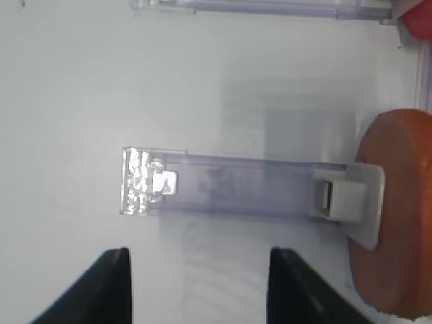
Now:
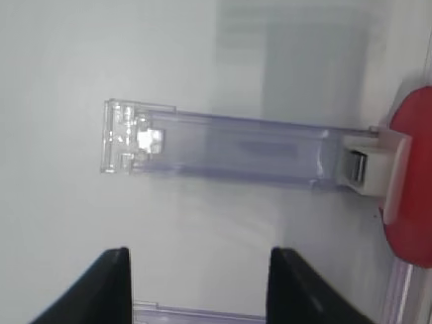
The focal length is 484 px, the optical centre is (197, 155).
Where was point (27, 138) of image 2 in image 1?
out of view
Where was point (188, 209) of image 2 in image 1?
[215, 48]
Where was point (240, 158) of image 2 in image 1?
out of view
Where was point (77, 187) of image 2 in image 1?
[106, 30]
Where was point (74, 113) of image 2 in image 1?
out of view
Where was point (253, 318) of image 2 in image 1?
[284, 161]
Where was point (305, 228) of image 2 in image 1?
[332, 62]
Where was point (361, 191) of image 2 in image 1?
out of view
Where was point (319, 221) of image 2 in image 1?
[345, 54]
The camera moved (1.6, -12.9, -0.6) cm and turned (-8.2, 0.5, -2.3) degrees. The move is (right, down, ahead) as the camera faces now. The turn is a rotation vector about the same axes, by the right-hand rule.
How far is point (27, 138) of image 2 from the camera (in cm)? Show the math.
In image 1: out of view, so can't triangulate
Estimated depth ≈ 26.3 cm
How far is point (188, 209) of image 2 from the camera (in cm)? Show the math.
In image 1: (215, 48)
Lens distortion: small
Without the rotation = (215, 48) rotated by (8.2, -0.5, 2.3) degrees = (217, -27)
Parallax in y = -27 - 209 = -236 px
Pixels from centre = -27 - 155 = -182 px
Depth = (focal length × move down - pixels from centre × move ahead) / parallax = (484 × (-12.9) - (-182) × (-0.6)) / (-236) = (-6243.6 - 109.2) / (-236) = -6352.8 / (-236) = 26.9 cm
